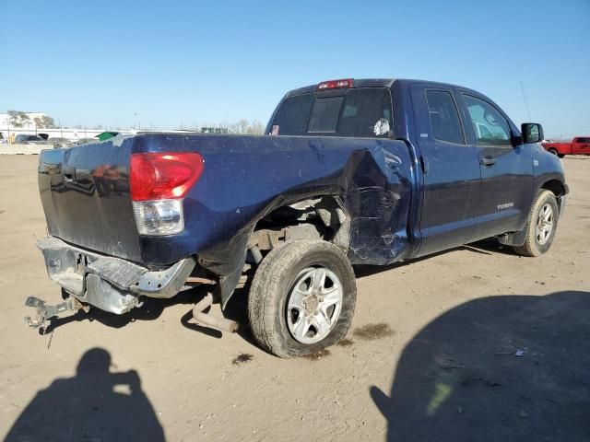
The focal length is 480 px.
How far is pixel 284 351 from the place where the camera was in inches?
131

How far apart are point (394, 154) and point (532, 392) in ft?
6.58

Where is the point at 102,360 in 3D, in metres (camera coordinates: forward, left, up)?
(3.42, 1.37, -1.00)

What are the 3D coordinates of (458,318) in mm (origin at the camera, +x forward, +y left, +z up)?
(4176, -1427, -848)

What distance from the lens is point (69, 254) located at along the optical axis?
3.61m

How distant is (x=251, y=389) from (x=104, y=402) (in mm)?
884

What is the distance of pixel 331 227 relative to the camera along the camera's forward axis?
12.7 ft

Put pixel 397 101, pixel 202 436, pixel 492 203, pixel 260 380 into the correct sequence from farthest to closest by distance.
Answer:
pixel 492 203, pixel 397 101, pixel 260 380, pixel 202 436

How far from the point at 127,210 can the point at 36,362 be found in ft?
4.78

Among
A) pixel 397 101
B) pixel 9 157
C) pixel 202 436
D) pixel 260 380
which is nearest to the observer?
pixel 202 436

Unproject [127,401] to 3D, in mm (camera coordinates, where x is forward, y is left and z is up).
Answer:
(2922, 1021, -1100)

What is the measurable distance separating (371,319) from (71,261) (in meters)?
2.49

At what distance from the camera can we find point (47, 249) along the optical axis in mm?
3650

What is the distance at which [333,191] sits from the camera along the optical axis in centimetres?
352

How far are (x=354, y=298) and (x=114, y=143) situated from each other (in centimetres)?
205

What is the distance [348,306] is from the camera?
3.66 meters

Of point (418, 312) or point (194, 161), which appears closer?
point (194, 161)

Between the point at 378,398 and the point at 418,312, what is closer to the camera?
the point at 378,398

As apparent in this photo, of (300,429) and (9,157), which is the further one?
(9,157)

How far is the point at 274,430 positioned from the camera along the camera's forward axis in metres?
2.63

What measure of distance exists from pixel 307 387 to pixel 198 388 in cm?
70

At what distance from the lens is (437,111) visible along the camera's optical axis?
15.0 ft

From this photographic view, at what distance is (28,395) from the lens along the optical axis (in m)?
2.97
